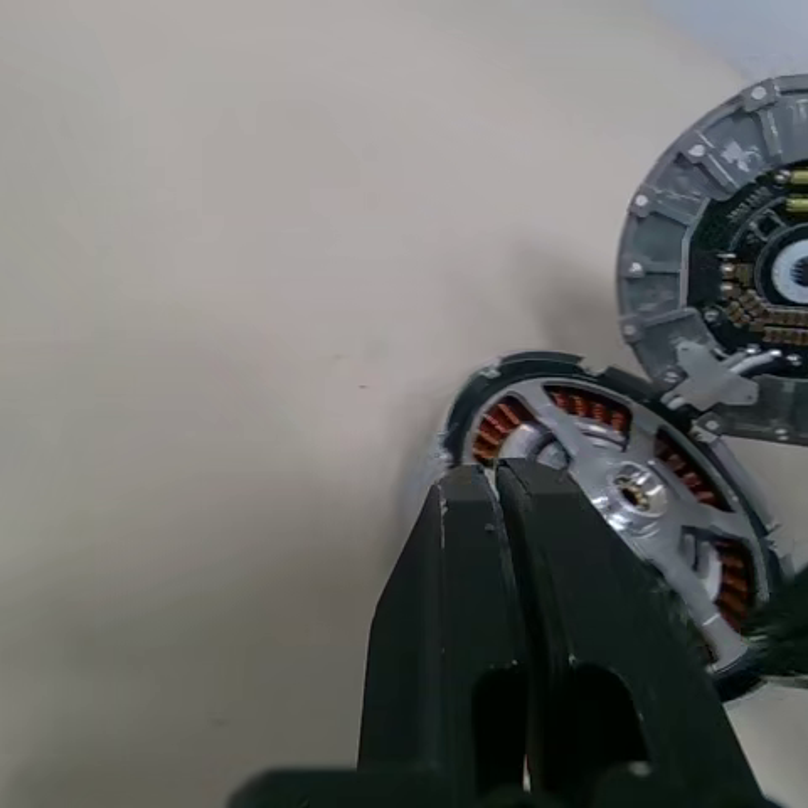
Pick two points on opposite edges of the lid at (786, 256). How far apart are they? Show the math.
Real size ≈ 8.1 cm
Endpoints: (786, 78), (786, 441)
Size in pixels = 441 − 78 = 363 px
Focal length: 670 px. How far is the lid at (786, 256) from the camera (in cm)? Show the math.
Distance from the camera = focal length × real size ÷ size in pixels = 670 × 8.1 ÷ 363 = 15.0 cm
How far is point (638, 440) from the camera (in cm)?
15.4
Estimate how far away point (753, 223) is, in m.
0.153
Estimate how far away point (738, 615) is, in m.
0.142
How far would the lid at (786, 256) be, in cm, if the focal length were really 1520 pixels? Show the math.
Distance from the camera = focal length × real size ÷ size in pixels = 1520 × 8.1 ÷ 363 = 33.9 cm
